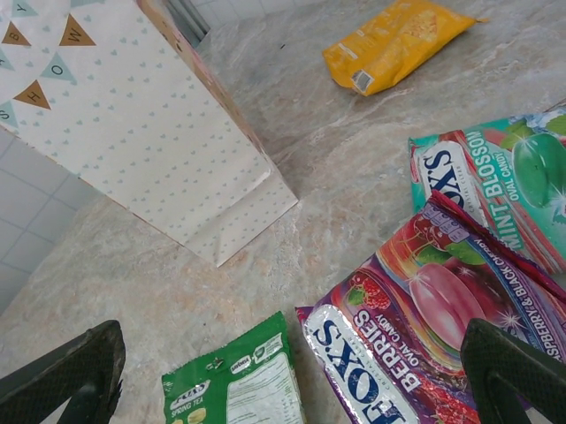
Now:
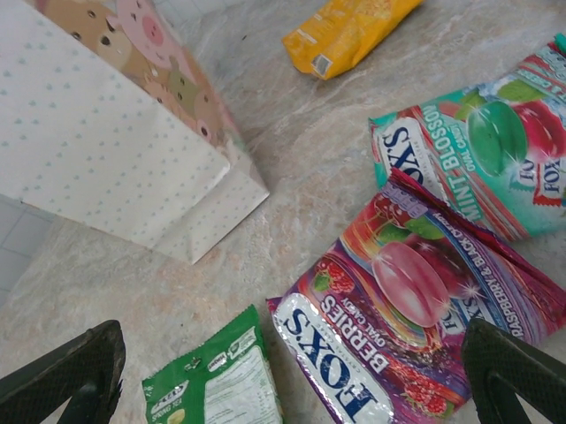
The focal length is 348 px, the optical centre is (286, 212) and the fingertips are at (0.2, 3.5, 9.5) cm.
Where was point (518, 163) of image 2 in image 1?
[564, 197]
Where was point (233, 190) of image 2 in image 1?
[267, 194]
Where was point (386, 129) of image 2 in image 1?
[428, 151]
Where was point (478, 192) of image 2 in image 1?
[519, 221]
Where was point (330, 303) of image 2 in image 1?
[364, 318]
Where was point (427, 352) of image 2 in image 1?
[462, 376]
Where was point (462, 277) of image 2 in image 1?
[501, 305]
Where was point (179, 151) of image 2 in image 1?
[229, 153]
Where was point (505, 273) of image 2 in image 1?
[547, 305]
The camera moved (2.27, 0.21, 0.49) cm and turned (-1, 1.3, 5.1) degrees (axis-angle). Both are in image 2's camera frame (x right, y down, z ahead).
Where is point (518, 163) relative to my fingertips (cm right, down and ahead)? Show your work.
Match in image 1: (564, 197)
Lens distortion: small
With the camera's turn undone = (564, 197) rotated by (1, -1.3, -5.1) degrees = (549, 167)
Disparity in x = 549 − 518 = 31 px
Pixels from centre = 549 − 286 = 263 px
Depth = (focal length × move right − pixels from centre × move ahead) ÷ disparity = (348 × 2.27 − 263 × 0.49) ÷ 31 = (789.96 − 128.87) ÷ 31 = 661.09 ÷ 31 = 21.3 cm
Right of the camera ≈ 14.4 cm
Down from the camera ≈ -3.0 cm
Offset = (right, down, depth) − fingertips = (14.4, -3.0, 21.3) − (0.2, 3.5, 9.5) = (14.2, -6.5, 11.8) cm
Would the fingertips close on that exact spot? no
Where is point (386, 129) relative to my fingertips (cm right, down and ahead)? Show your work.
Match in image 1: (428, 151)
Lens distortion: small
With the camera's turn undone = (428, 151) rotated by (1, -1.3, -5.1) degrees = (413, 133)
Disparity in x = 413 − 386 = 27 px
Pixels from centre = 413 − 286 = 127 px
Depth = (focal length × move right − pixels from centre × move ahead) ÷ disparity = (348 × 2.27 − 127 × 0.49) ÷ 27 = (789.96 − 62.23) ÷ 27 = 727.73 ÷ 27 = 27.0 cm
Right of the camera ≈ 7.9 cm
Down from the camera ≈ -6.5 cm
Offset = (right, down, depth) − fingertips = (7.9, -6.5, 27.0) − (0.2, 3.5, 9.5) = (7.7, -10.0, 17.5) cm
Would the fingertips close on that exact spot? no
